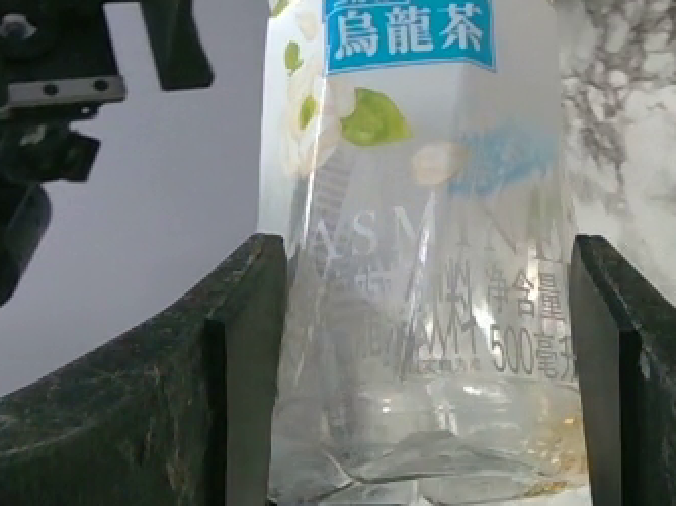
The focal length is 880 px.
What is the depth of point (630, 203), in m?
0.45
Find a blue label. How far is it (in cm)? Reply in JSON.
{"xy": [395, 27], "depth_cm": 15.6}
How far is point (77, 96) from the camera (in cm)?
36.5
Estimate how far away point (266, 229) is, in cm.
15.8
